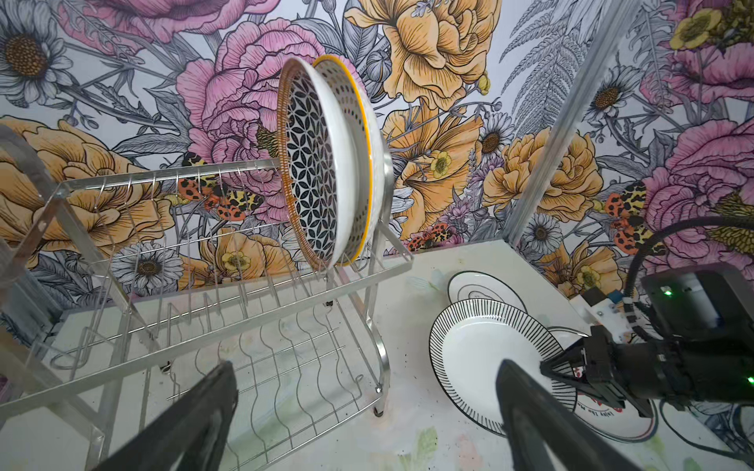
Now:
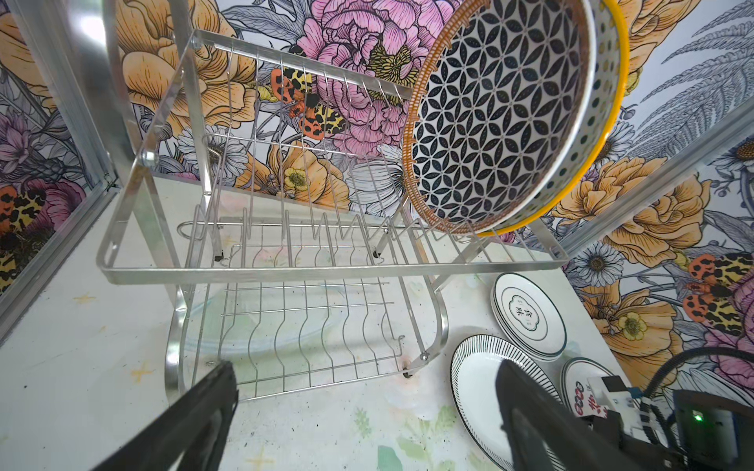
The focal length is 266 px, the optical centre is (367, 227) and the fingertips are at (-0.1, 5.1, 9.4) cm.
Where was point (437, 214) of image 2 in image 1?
[319, 256]
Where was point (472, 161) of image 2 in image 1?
[331, 203]
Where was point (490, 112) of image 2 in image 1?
[327, 161]
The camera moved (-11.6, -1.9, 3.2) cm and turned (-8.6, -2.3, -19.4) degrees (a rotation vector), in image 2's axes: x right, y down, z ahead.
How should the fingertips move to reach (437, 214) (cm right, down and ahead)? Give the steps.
Match in image 1: (319, 256)
Lens distortion: small
With the camera's turn undone = (319, 256) rotated by (8.6, 2.3, 19.4) degrees = (330, 201)
Parallax in x = 330 - 437 = -107 px
Pixels from centre = 330 - 367 = -37 px
Depth = (focal length × move right - pixels from centre × move ahead) / parallax = (266 × (-11.6) - (-37) × 3.2) / (-107) = (-3085.6 - (-118.4)) / (-107) = -2967.2 / (-107) = 27.7 cm
Right of the camera = (x - centre x) × depth / focal length = (437 - 367) × 27.7 / 266 = 7.3 cm
Down from the camera = (y - centre y) × depth / focal length = (214 - 227) × 27.7 / 266 = -1.4 cm
Offset = (right, down, depth) - fingertips = (7.3, -1.4, 27.7) - (-0.1, 5.1, 9.4) = (7.4, -6.5, 18.3) cm
If I closed now, would that point be between the fingertips? no
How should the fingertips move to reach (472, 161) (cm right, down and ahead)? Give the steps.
Match in image 1: (331, 203)
Lens distortion: small
With the camera's turn undone = (331, 203) rotated by (8.6, 2.3, 19.4) degrees = (358, 154)
Parallax in x = 358 - 472 = -114 px
Pixels from centre = 358 - 367 = -9 px
Depth = (focal length × move right - pixels from centre × move ahead) / parallax = (266 × (-11.6) - (-9) × 3.2) / (-114) = (-3085.6 - (-28.8)) / (-114) = -3056.8 / (-114) = 26.8 cm
Right of the camera ≈ 10.6 cm
Down from the camera ≈ -6.2 cm
Offset = (right, down, depth) - fingertips = (10.6, -6.2, 26.8) - (-0.1, 5.1, 9.4) = (10.7, -11.3, 17.4) cm
If I closed now, would that point be between the fingertips? no
